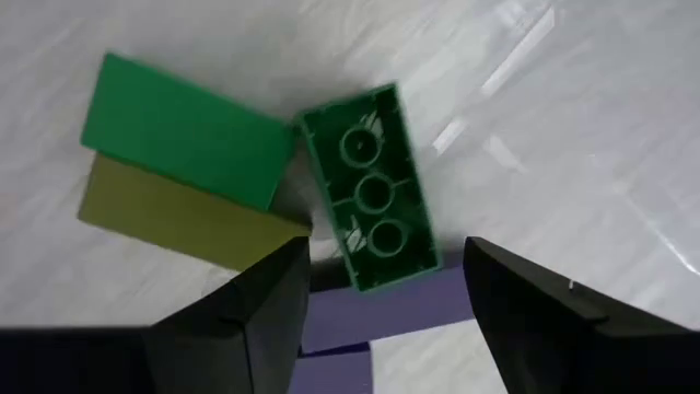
Planning a pinch grasp on the green block @ (164, 126): how wide is it? -> I'd estimate 0.030m.
For this image, determine the depth of the purple block @ (331, 371). -> Depth: 0.136m.
How far into the scene is the green block @ (164, 126), counting from the camera? -> 0.109m, roughly.
